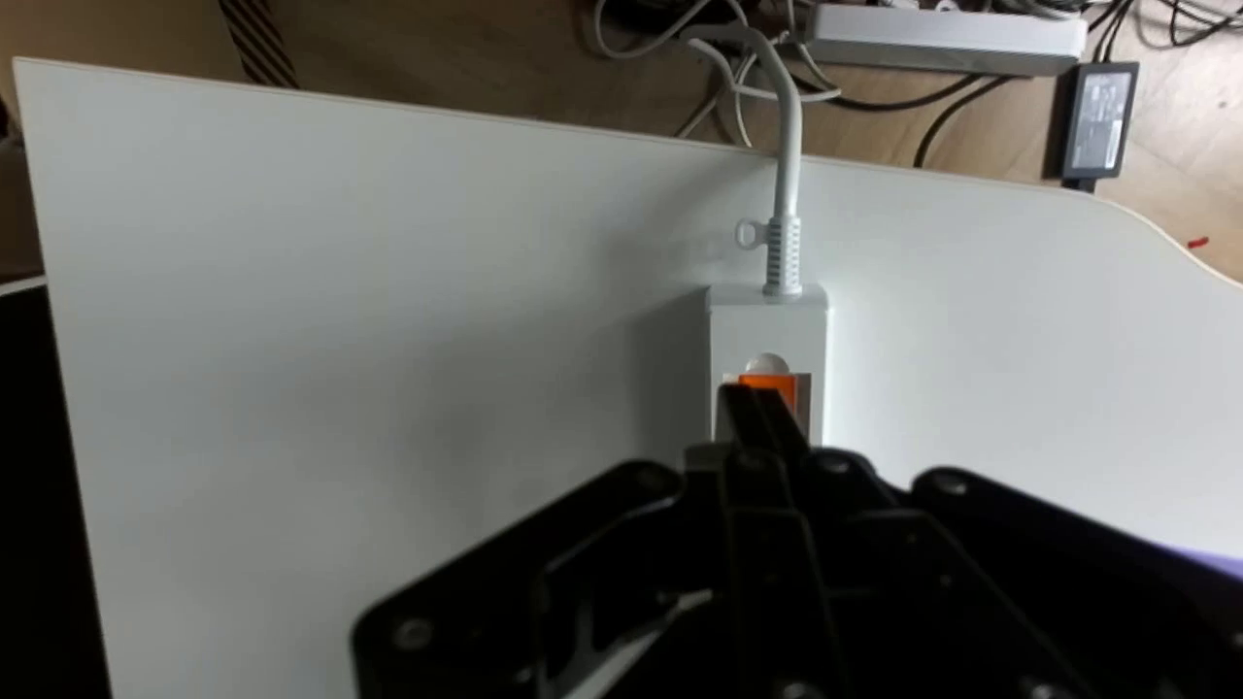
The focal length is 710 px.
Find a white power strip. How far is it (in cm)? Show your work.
Location: (959, 42)
Edge pixels: (807, 33), (1084, 49)
Span in pixels = √((1084 - 807)² + (49 - 33)²) = 277 px
Actual span ≈ 32.4 cm
Distance = focal length × actual span / span in pixels = 710 × 32.4 / 277 = 83.0 cm
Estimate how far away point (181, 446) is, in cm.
38.3
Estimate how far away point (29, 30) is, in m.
0.597
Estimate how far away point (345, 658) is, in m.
0.079
